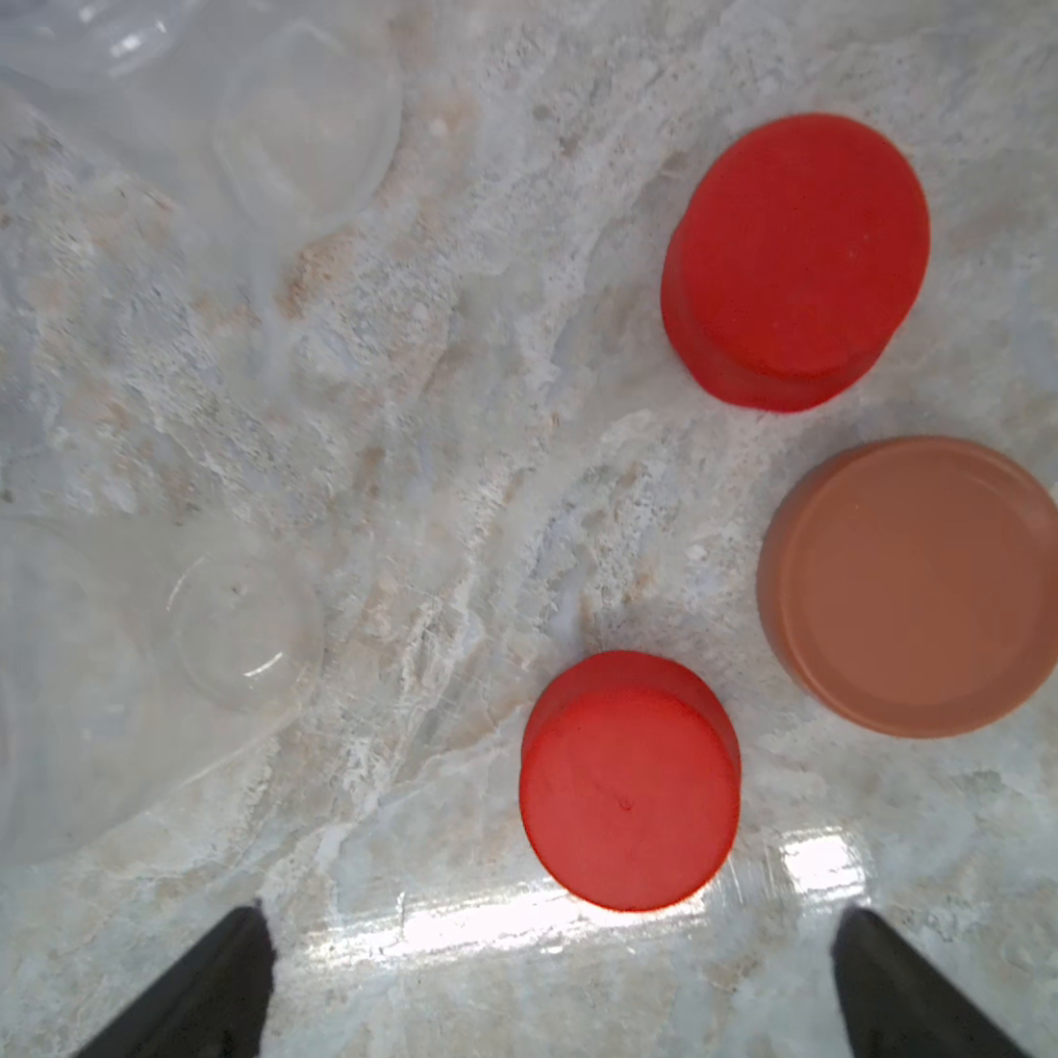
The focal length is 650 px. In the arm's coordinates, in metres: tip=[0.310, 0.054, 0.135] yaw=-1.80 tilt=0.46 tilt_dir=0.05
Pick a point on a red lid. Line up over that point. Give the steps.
Red lid: at (628, 786)
Going straight down, the gripper lands at: (605, 761)
Offset right in the picture ~ 0.007 m
Offset up in the picture ~ -0.007 m
Picture right, in the arm's axes = (cos(yaw), sin(yaw)) = (cos(-1.80), sin(-1.80)) = (-0.227, -0.974)
Picture up, in the arm's axes = (-sin(yaw), cos(yaw)) = (0.974, -0.227)
Move = offset right * picture right + offset up * picture up = 0.007 * (-0.227, -0.974) + (-0.007) * (0.974, -0.227) = (-0.008, -0.005) m
Target = tip + move = (0.310, 0.054) + (-0.008, -0.005) = (0.302, 0.049) m
Distance to move = sqrt((-0.008)**2 + (-0.005)**2) = 0.009 m
Lined up already (within 0.02 m)? 0.009 < 0.02, so yes
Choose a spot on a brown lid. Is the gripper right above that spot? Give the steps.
Brown lid: at (916, 586)
Going straight down, the gripper lands at: (605, 761)
Offset right in the picture ~ 0.087 m
Offset up in the picture ~ 0.046 m
Picture right, in the arm's axes = (cos(yaw), sin(yaw)) = (cos(-1.80), sin(-1.80)) = (-0.227, -0.974)
Picture up, in the arm's axes = (-sin(yaw), cos(yaw)) = (0.974, -0.227)
Move = offset right * picture right + offset up * picture up = 0.087 * (-0.227, -0.974) + 0.046 * (0.974, -0.227) = (0.025, -0.095) m
Target = tip + move = (0.310, 0.054) + (0.025, -0.095) = (0.335, -0.041) m
Distance to move = sqrt(0.025**2 + (-0.095)**2) = 0.098 m
Lined up (within 0.02 m)? 0.098 >= 0.02, so no
